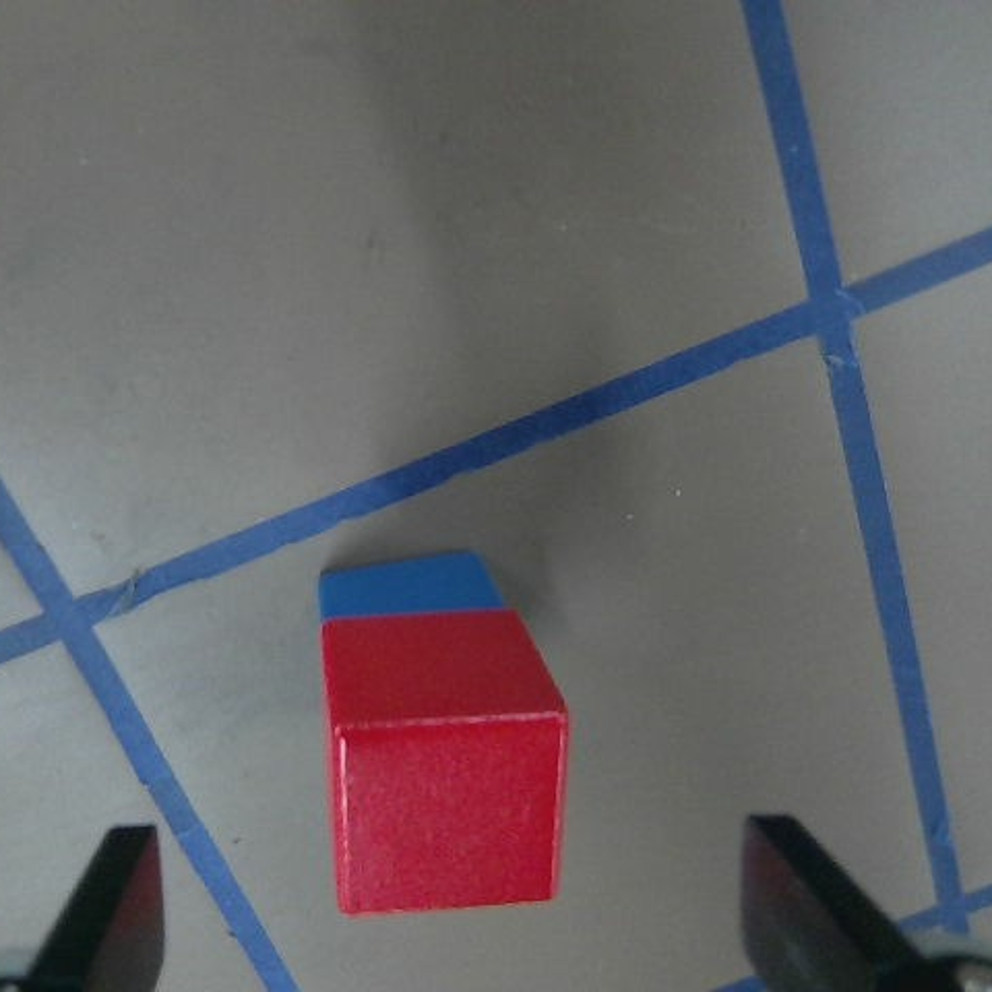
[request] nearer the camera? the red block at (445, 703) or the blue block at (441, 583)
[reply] red block
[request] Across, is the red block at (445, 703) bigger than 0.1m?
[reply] no
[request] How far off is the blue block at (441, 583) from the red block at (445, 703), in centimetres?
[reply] 7.2
